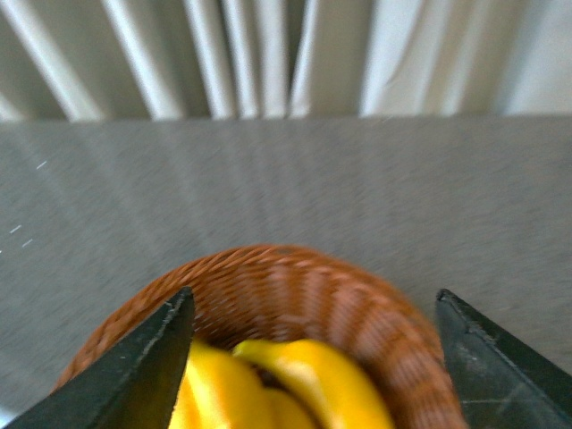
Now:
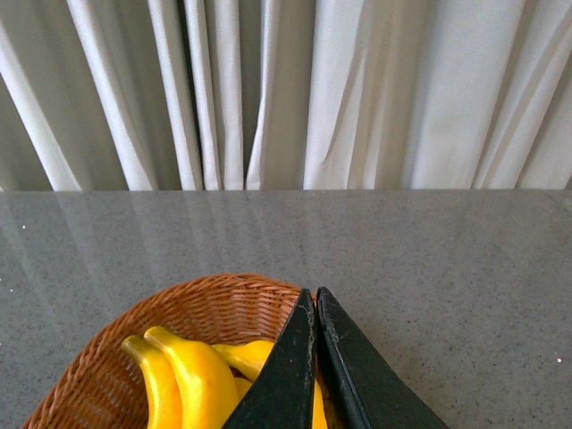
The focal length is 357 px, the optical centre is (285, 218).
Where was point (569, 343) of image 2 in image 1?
out of view
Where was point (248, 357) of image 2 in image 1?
[291, 366]
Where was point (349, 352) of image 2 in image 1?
on the gripper
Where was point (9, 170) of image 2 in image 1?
[24, 97]
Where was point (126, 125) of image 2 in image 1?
[140, 37]
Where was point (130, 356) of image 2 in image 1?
hidden
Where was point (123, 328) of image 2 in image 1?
[134, 317]
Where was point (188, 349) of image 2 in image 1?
[209, 368]
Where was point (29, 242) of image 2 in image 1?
[46, 184]
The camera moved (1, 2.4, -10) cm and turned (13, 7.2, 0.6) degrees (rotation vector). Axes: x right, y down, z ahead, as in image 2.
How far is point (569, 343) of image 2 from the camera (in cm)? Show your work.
Same point in image 1: out of view, so can't triangulate
Depth by eye ≈ 35.3 cm
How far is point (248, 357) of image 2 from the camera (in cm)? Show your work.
Same point in image 1: (291, 366)
Lens distortion: small
With the camera's turn undone = (291, 366) rotated by (-13, -7.2, -0.6) degrees = (246, 474)
Shift in y = 474 - 357 = 117 px
Pixels from centre = 474 - 218 = 256 px
Depth = (focal length * move down - pixels from centre * move ahead) / shift = (357 * 2.4 - 256 * (-10)) / 117 = (856.8 - (-2560)) / 117 = 3416.8 / 117 = 29.2 cm
